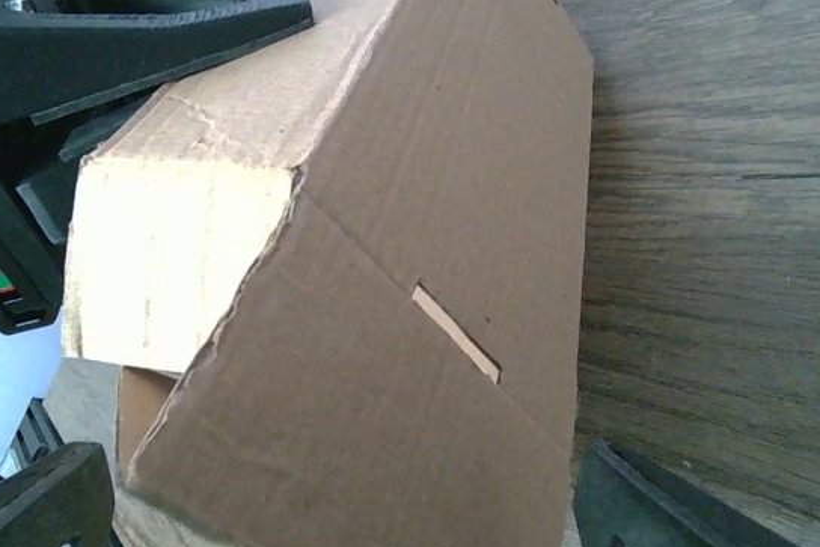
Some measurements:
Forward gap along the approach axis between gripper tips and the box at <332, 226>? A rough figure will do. 2 cm
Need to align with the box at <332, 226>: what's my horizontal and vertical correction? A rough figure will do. left 0 cm and up 3 cm
